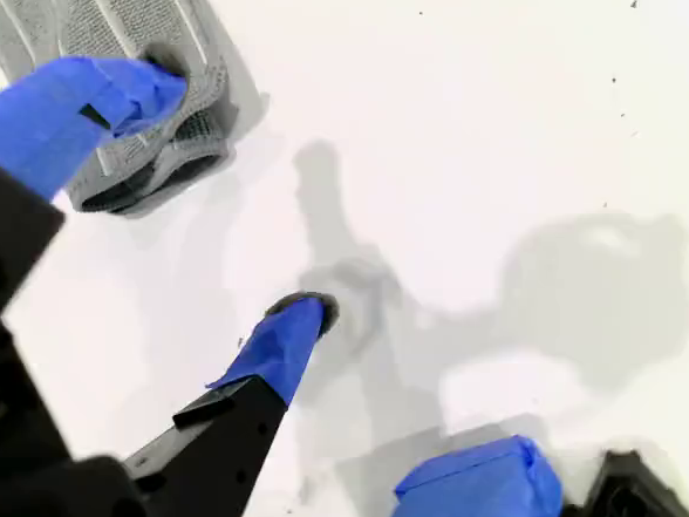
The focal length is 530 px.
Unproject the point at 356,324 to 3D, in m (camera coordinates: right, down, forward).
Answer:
(0.004, 0.023, 0.186)

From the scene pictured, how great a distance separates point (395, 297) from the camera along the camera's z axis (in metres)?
0.18

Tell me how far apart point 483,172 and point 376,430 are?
0.10 m

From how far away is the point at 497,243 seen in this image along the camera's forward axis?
16.4cm

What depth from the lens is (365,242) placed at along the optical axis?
0.18 metres

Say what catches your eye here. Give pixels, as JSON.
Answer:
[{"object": "towel", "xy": [116, 18]}]

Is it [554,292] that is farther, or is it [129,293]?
[129,293]

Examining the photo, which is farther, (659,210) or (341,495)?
(341,495)

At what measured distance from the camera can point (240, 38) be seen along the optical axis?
184mm

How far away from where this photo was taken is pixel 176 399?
0.703 feet

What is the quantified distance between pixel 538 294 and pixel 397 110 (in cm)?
7.3

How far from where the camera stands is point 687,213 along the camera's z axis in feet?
0.48

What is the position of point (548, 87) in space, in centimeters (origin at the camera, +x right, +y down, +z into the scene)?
(5.9, -4.9, 15.2)

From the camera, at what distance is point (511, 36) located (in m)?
0.15

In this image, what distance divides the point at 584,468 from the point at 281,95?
0.16m

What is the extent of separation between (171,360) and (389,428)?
9.1 cm

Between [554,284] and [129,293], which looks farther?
[129,293]

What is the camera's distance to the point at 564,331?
16.3cm
